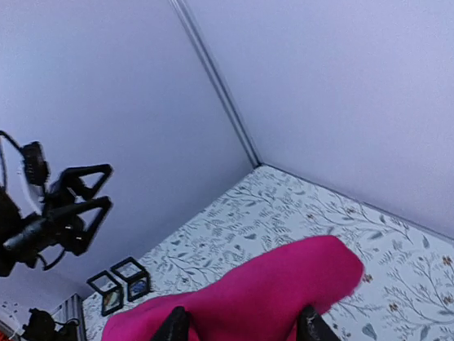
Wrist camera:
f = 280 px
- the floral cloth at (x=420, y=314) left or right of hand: right
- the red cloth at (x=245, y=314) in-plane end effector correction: right by 0.1 centimeters, then up by 0.4 centimeters
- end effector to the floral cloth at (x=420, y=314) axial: 13.8 centimeters
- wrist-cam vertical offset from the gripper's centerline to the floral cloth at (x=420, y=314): down by 24.2 centimeters
